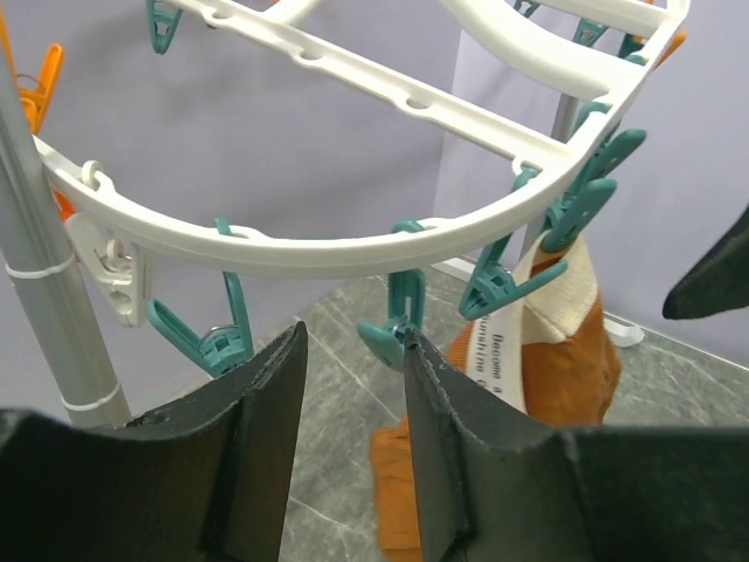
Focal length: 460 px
Operator: Along the approach direction, how far must the gripper still advance to reach the teal clothespin at pixel [159, 40]?
Robot: Around 10.9 in.
Operator: Which direction and how far sideways to align the fingertips with the teal clothespin at pixel [159, 40]?
Robot: 6.3 in left.
Operator: Would a move to the left bring the gripper in line with the teal clip at pixel [225, 348]? True or false?
Robot: True.
